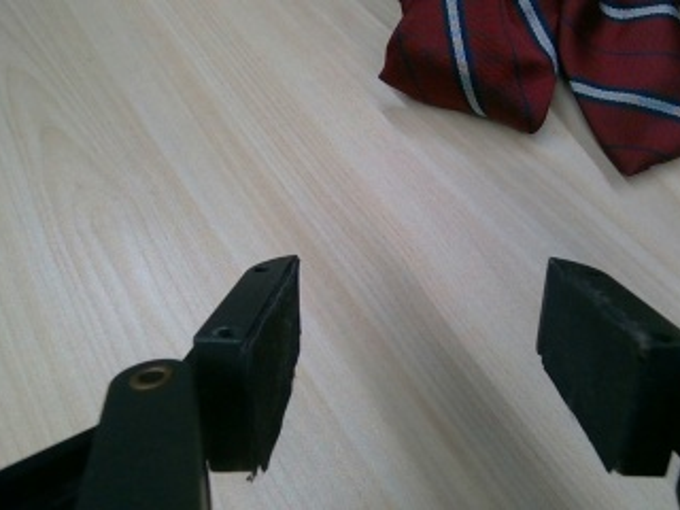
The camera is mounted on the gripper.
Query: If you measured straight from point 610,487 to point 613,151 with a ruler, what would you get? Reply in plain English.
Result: I'd say 11.2 cm.
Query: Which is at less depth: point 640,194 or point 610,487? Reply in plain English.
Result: Point 610,487 sits closer.
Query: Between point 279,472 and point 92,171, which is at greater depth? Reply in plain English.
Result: Point 92,171 is the more distant one.
